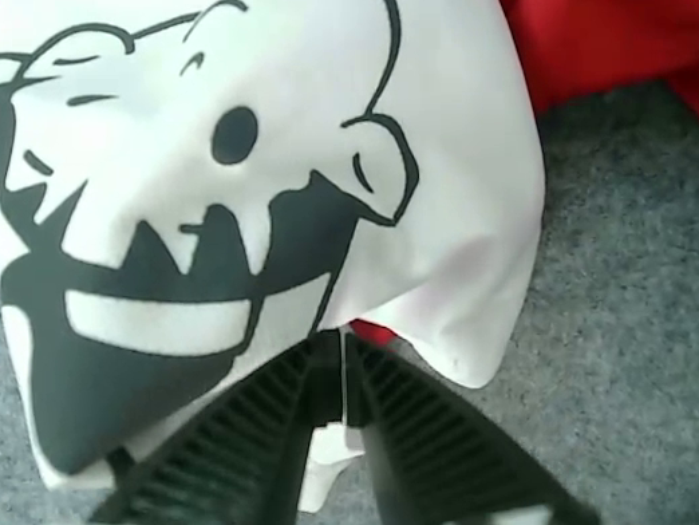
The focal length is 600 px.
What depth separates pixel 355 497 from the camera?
22.5 centimetres

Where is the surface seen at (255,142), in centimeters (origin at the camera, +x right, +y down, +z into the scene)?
(-1.8, -2.3, 11.5)

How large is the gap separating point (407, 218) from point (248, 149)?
3.9 cm

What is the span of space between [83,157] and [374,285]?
0.064 meters

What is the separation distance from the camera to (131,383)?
0.339ft

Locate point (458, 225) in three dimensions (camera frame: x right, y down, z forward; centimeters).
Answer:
(2.5, -0.8, 13.8)

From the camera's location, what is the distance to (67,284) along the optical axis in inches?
4.11

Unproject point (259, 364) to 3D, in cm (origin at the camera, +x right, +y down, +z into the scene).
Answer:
(-1.7, 2.0, 11.9)

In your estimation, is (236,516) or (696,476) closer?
(236,516)

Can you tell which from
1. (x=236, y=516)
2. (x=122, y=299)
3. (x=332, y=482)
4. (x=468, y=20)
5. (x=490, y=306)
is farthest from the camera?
(x=332, y=482)

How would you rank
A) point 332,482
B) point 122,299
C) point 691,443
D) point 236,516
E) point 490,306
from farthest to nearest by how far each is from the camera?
point 332,482 > point 691,443 > point 490,306 > point 122,299 > point 236,516

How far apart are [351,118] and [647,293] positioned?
0.123 meters

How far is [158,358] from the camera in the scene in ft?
0.346

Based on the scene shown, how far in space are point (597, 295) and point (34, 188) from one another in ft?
0.531

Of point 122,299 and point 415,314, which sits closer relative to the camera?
point 122,299

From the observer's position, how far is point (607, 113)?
182 millimetres

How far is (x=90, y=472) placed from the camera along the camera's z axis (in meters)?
0.102

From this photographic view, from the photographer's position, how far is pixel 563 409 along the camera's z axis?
20.4 centimetres

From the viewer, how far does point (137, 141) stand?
110mm

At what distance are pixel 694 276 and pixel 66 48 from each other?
0.626ft

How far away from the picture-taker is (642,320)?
193mm

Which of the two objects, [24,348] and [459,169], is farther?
[459,169]

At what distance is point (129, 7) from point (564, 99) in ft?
0.389
